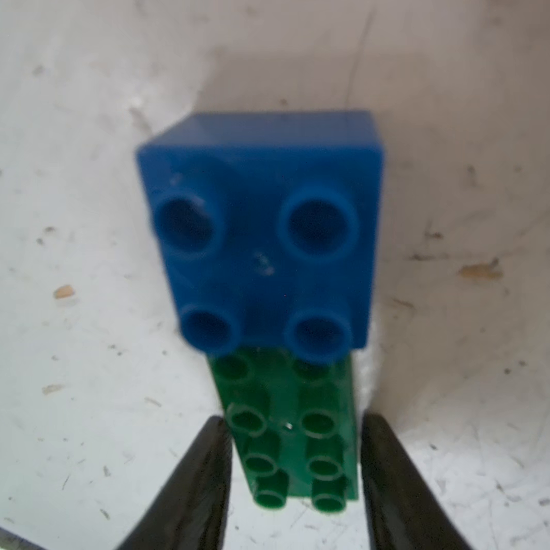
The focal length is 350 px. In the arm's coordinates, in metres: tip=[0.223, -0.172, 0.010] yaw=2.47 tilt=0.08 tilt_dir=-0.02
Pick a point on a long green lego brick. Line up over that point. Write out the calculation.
Long green lego brick: at (287, 430)
Spot straight below the gripper: (295, 435)
Offset right in the image ≈ -0.001 m
Offset up in the image ≈ 0.014 m
Image right, in the arm's axes = (cos(yaw), sin(yaw)) = (cos(2.47), sin(2.47)) = (-0.783, 0.622)
Image up, in the arm's axes = (-sin(yaw), cos(yaw)) = (-0.622, -0.783)
Move = offset right × image right + offset up × image up = -0.001 × (-0.783, 0.622) + 0.014 × (-0.622, -0.783) = (-0.008, -0.012) m
Target = tip + move = (0.223, -0.172) + (-0.008, -0.012) = (0.215, -0.184) m
Length of the move = √((-0.008)² + (-0.012)²) = 0.014 m
Lined up before moving (within 0.02 m)? 0.014 < 0.02, so yes
